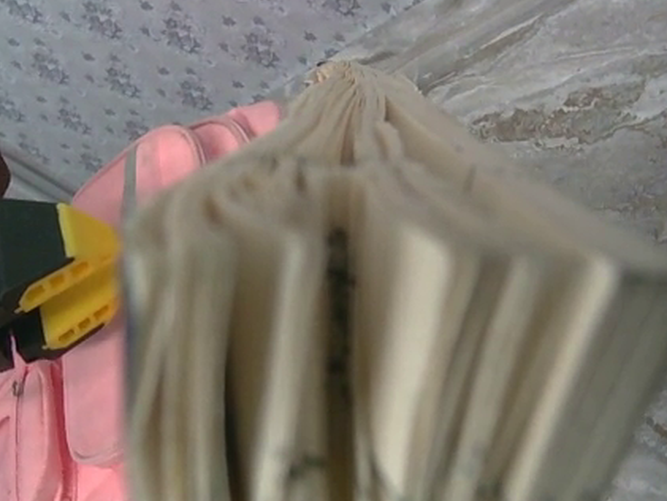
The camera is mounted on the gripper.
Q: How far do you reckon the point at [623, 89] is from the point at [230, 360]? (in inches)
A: Around 14.7 inches, point to point.
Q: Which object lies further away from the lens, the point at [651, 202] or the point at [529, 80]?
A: I think the point at [529, 80].
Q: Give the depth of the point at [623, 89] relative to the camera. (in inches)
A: Maybe 14.5 inches.
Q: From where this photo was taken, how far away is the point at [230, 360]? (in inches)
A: Estimated at 2.4 inches.
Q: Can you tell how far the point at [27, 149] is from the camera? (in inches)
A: It's roughly 34.9 inches from the lens.
